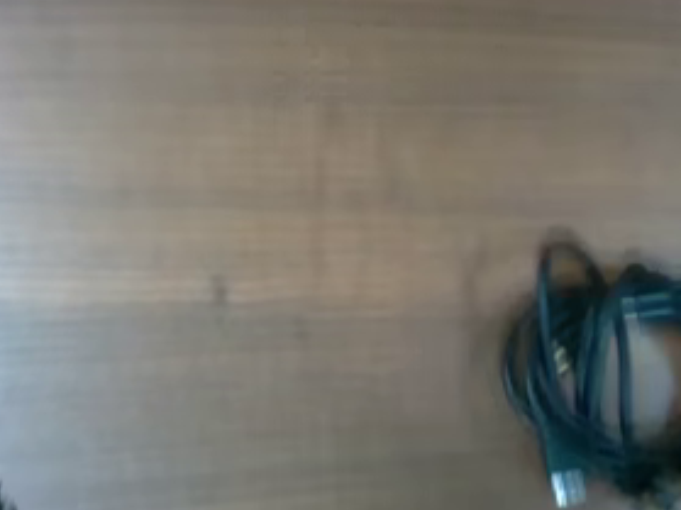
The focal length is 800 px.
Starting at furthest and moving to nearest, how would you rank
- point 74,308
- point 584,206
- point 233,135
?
1. point 584,206
2. point 233,135
3. point 74,308

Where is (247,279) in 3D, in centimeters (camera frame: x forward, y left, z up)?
(37.3, 4.2, -1.1)

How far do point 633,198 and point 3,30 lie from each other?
0.324m

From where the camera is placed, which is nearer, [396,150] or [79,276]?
[79,276]

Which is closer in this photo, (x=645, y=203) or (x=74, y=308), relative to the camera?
(x=74, y=308)

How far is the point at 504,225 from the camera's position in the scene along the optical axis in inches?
15.72

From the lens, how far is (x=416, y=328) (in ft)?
1.256

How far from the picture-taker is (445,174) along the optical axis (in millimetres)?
398

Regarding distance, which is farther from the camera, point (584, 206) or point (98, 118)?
point (584, 206)

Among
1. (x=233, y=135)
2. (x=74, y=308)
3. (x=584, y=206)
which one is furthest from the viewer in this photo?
(x=584, y=206)

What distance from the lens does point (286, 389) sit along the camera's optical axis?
1.208ft

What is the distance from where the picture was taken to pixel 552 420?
371 millimetres

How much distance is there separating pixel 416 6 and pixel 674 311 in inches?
8.04

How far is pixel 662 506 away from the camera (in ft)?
1.229

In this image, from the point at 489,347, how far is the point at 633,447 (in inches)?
3.34

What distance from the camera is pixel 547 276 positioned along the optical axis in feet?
1.245

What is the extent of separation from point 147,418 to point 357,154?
0.157 metres

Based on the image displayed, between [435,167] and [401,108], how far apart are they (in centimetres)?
3.5

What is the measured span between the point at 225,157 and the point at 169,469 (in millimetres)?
144

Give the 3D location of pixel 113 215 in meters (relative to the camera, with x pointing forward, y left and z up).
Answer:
(0.367, 0.103, 0.018)

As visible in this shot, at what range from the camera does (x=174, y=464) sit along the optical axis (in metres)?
0.355

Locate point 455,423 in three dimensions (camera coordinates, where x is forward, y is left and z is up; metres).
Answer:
(0.379, -0.055, -0.080)

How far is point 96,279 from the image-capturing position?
362 millimetres
